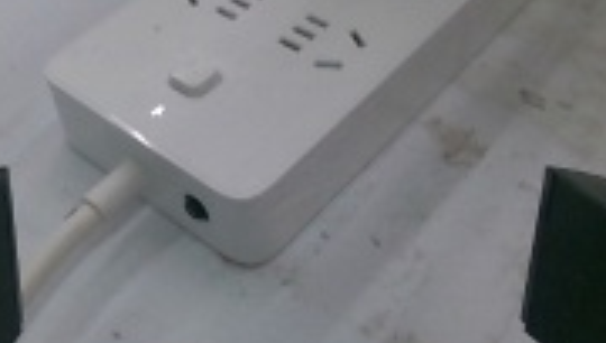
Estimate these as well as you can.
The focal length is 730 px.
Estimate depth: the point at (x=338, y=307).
188 mm
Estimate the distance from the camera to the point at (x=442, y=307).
188 mm
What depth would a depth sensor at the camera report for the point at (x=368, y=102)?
202 mm
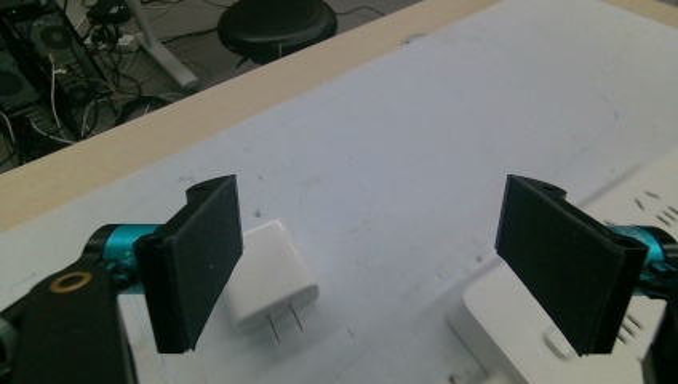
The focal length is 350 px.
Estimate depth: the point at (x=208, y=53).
1781 mm
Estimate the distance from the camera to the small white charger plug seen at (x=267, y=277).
186 mm
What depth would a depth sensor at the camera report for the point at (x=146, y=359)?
173 mm
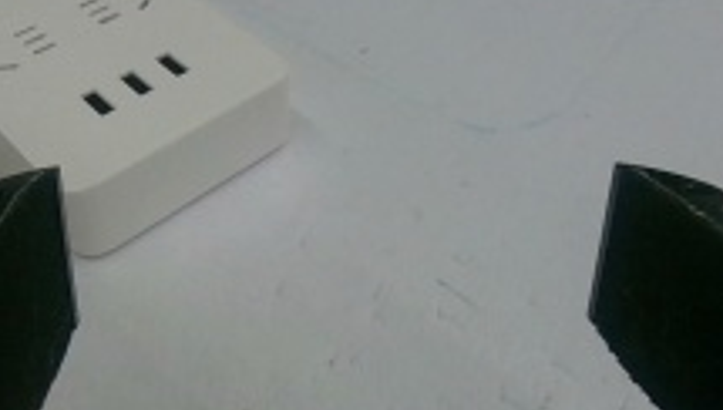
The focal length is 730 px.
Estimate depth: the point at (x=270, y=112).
233 mm
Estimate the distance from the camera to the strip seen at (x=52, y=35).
232 mm
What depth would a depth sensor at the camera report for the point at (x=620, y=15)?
315 mm
